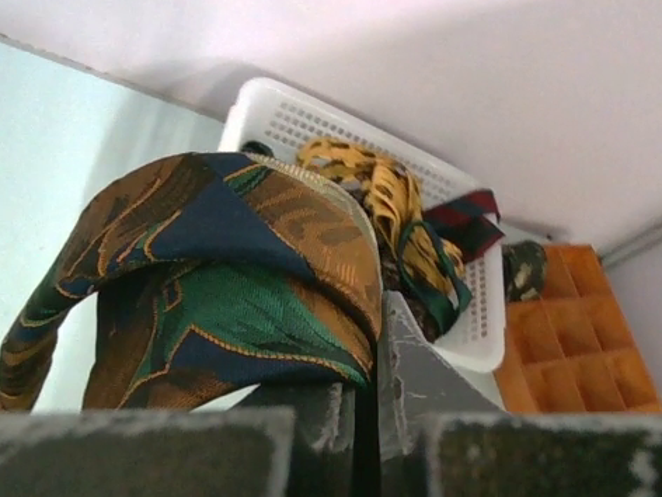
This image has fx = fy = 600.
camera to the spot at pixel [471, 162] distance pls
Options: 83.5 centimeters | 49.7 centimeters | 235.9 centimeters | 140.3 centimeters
83.5 centimeters
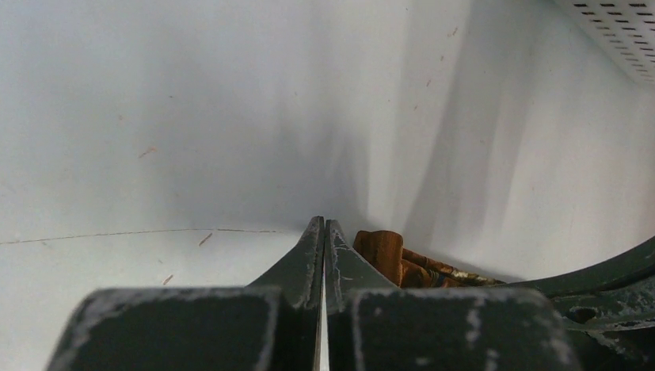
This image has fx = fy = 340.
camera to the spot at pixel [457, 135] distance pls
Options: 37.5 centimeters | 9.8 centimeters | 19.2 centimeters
19.2 centimeters
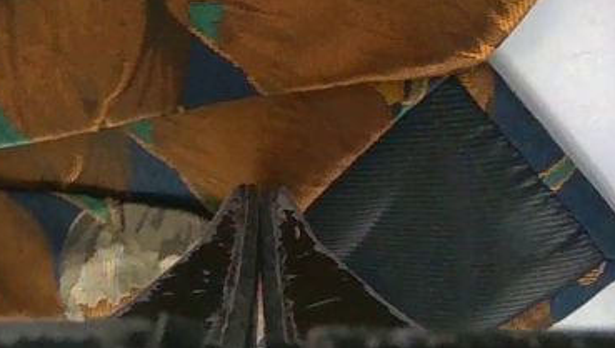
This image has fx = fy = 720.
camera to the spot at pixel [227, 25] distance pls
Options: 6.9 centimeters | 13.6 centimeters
13.6 centimeters
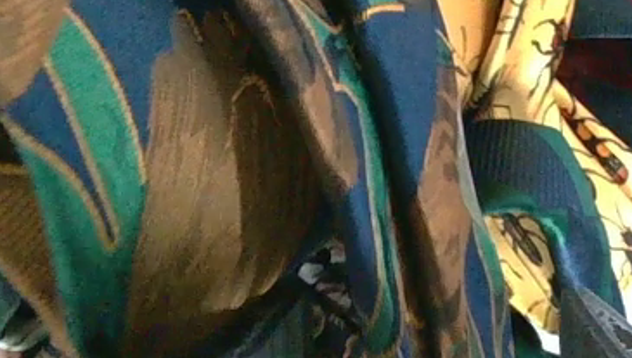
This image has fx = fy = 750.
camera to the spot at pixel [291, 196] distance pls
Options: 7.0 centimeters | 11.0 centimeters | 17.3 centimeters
11.0 centimeters
